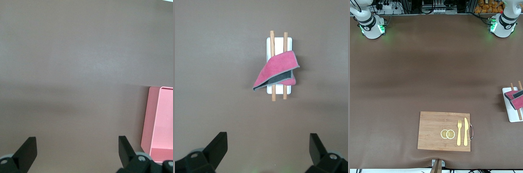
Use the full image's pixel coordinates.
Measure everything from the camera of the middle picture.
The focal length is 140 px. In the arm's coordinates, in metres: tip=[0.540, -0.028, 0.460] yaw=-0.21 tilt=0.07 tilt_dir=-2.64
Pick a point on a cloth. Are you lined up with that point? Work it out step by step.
Cloth: pixel (276, 70)
Going straight down, the gripper lands at: (280, 88)
Error right in the picture ≈ -0.009 m
Error up in the picture ≈ 0.079 m
Picture right, in the arm's axes = (cos(yaw), sin(yaw)) = (cos(-0.21), sin(-0.21)) = (0.978, -0.208)
Picture up, in the arm's axes = (-sin(yaw), cos(yaw)) = (0.208, 0.978)
Move = error right × picture right + error up × picture up = -0.009 × (0.978, -0.208) + 0.079 × (0.208, 0.978) = (0.008, 0.079) m
Goal = tip + move = (0.540, -0.028) + (0.008, 0.079) = (0.548, 0.051) m
Length of the move = √(0.008² + 0.079²) = 0.079 m
Lined up (within 0.02 m)? 0.079 ≥ 0.02, so no
